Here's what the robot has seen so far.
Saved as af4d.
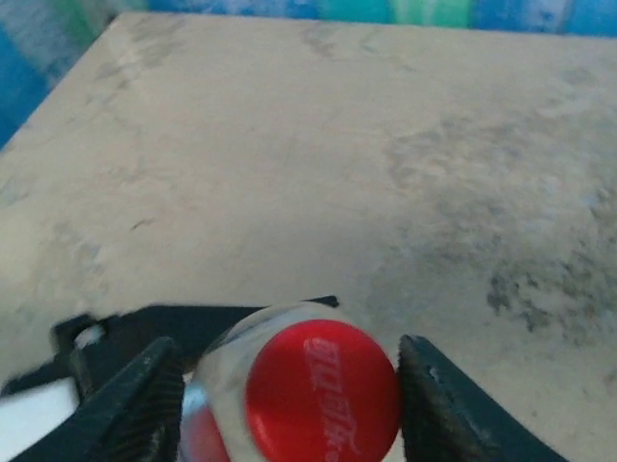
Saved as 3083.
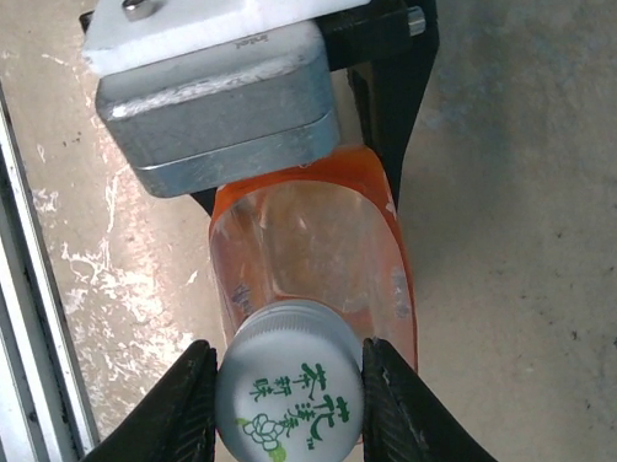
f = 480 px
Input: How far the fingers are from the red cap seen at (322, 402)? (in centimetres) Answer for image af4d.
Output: 1.3 centimeters
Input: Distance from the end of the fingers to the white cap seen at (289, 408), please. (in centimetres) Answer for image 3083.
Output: 0.8 centimeters
